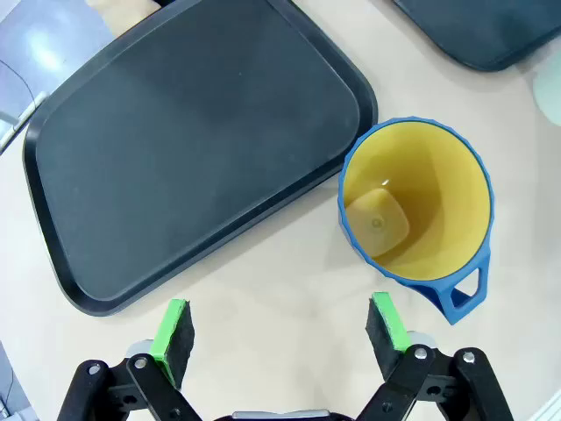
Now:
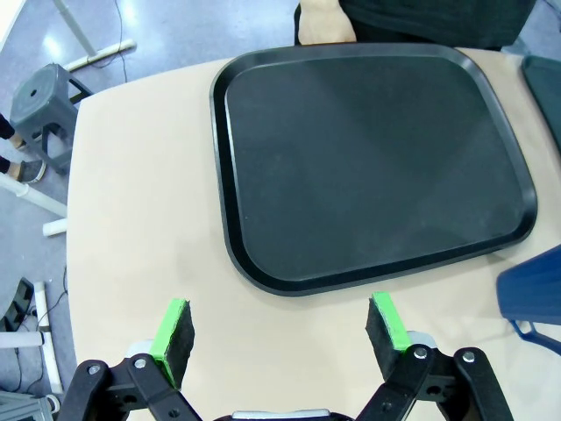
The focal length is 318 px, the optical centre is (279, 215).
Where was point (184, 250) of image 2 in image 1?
[47, 298]
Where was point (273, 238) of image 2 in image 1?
[91, 265]
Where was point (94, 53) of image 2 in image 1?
[16, 120]
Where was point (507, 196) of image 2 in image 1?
[326, 109]
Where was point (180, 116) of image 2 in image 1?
[15, 188]
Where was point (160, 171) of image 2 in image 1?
[17, 241]
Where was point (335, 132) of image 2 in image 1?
[112, 140]
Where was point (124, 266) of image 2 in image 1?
[24, 325]
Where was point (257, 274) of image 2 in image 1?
[86, 305]
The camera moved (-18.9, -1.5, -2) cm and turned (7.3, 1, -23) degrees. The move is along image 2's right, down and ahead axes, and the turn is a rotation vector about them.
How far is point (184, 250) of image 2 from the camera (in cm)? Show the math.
In image 1: (47, 298)
Lens distortion: too large to triangulate
Estimated depth ≈ 27.8 cm
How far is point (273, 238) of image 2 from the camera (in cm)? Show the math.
In image 1: (91, 265)
Lens distortion: too large to triangulate
Estimated depth ≈ 27.8 cm
